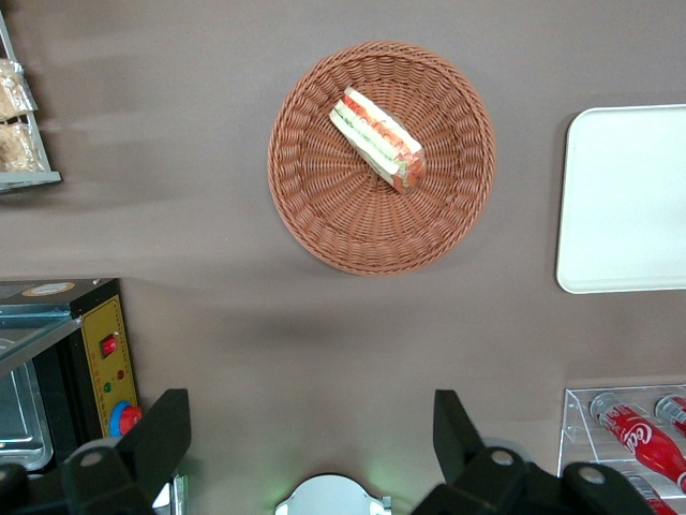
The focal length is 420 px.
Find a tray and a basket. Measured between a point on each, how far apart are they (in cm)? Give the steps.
Tray: at (623, 224), depth: about 61.0 cm
Basket: at (368, 230), depth: about 60.1 cm
Gap in the image plane: about 37.8 cm
Depth gap = 61.0 - 60.1 = 0.9 cm
Distance = sqrt(gap in the image plane^2 + depth gap^2) = sqrt(37.8^2 + 0.9^2) = 37.8 cm
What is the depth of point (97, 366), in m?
0.561
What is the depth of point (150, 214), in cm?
60.7
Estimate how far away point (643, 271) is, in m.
0.628
